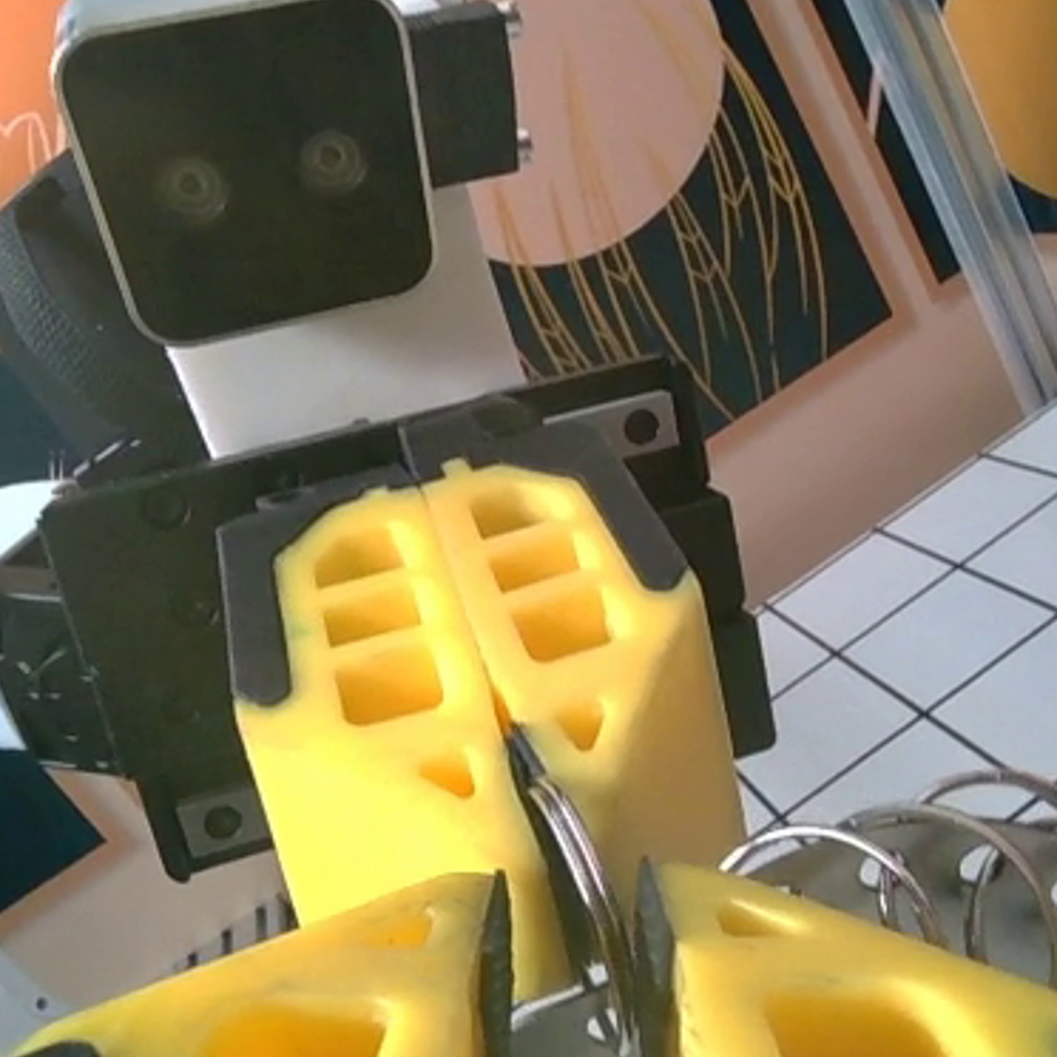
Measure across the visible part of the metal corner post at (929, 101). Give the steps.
Actual size ≈ 5.4 cm
Opposite edges: (895, 116), (968, 86)
Size in the image = √((968 − 895)² + (116 − 86)²) = 79 px
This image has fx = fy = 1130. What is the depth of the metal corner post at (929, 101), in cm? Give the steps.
Distance = focal length × actual size / size in the image = 1130 × 5.4 / 79 = 77.2 cm
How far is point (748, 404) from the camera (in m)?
0.85
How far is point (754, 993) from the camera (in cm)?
6.9
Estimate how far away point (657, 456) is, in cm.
18.7
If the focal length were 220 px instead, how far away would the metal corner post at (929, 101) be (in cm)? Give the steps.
Distance = focal length × actual size / size in the image = 220 × 5.4 / 79 = 15.0 cm
